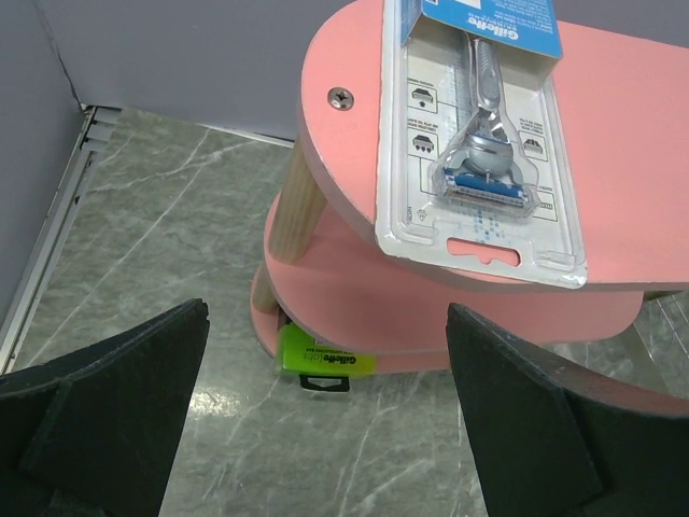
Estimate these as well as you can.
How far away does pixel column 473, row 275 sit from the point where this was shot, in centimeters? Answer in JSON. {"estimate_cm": 17.9}
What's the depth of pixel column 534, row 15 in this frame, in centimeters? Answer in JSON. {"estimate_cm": 22.5}
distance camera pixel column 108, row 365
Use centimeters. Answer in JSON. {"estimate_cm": 8.7}
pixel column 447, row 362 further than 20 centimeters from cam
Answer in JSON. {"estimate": true}
